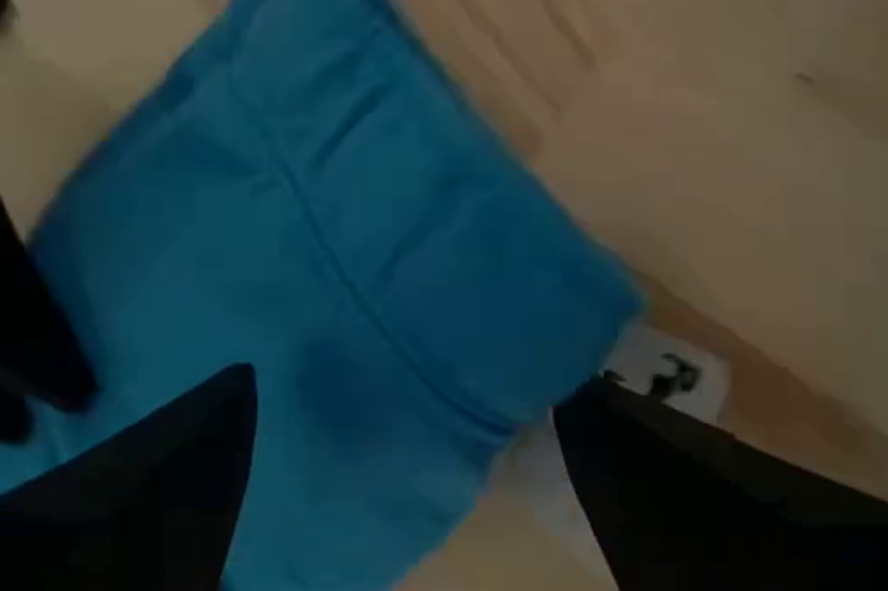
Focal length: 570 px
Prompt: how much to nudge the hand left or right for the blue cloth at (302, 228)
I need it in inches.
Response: left: 1.1

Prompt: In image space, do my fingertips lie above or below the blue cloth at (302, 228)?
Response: below

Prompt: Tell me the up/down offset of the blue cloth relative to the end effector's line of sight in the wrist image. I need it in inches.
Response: up: 0.8

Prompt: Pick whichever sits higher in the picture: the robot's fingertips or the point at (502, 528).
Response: the robot's fingertips

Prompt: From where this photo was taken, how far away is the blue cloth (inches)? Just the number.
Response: 5.9

